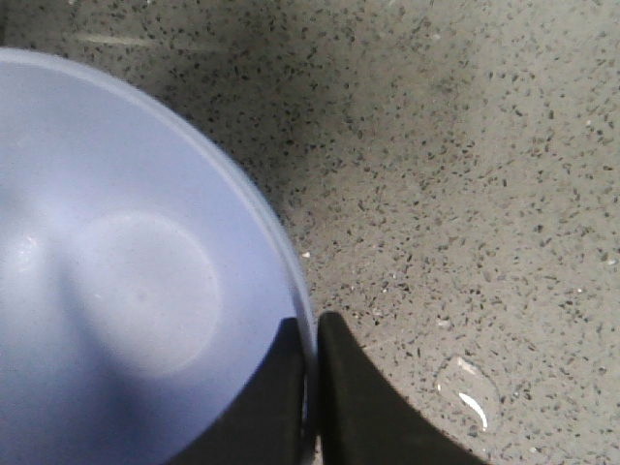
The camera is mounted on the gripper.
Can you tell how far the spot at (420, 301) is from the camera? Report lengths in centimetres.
19.4
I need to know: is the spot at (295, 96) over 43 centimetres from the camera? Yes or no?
No.
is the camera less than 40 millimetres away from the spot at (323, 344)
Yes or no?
No.
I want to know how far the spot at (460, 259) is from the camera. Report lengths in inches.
7.6
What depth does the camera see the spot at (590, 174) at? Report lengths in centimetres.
19.3
